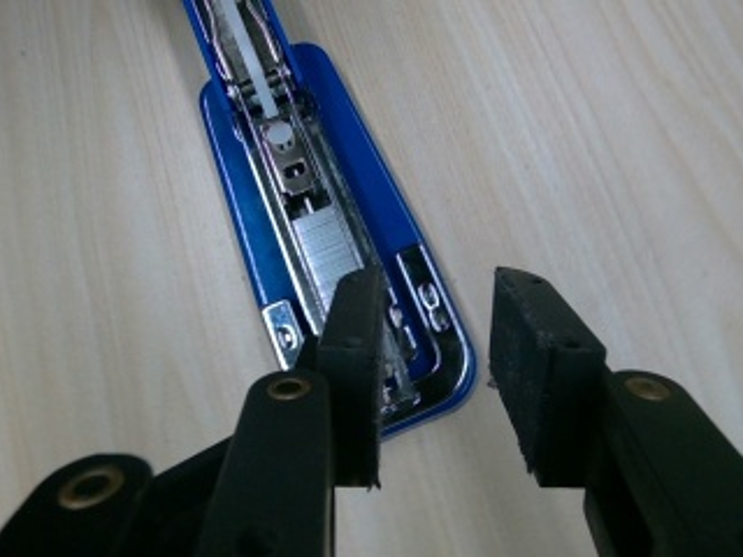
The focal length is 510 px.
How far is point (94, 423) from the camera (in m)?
0.164
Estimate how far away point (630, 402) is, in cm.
6.8
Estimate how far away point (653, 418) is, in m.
0.064
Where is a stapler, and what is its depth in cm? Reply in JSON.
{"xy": [323, 221], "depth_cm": 14.8}
